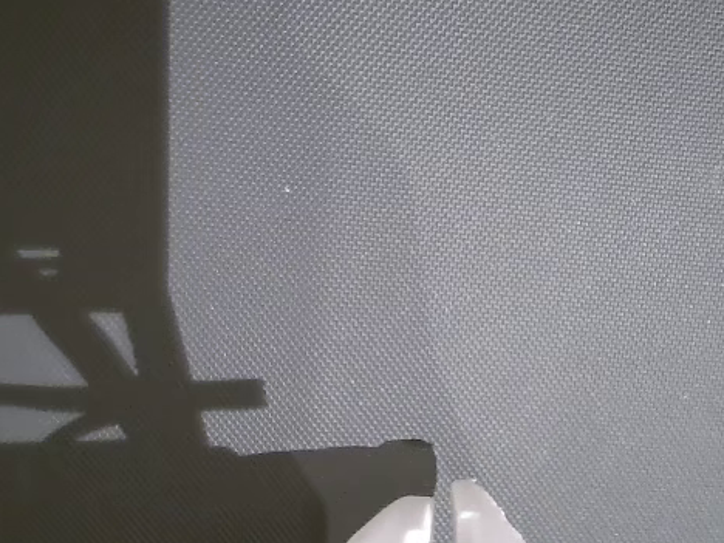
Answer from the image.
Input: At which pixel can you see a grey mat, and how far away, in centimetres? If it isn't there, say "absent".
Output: (611, 220), 11.2 cm
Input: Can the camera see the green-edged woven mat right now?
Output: No.
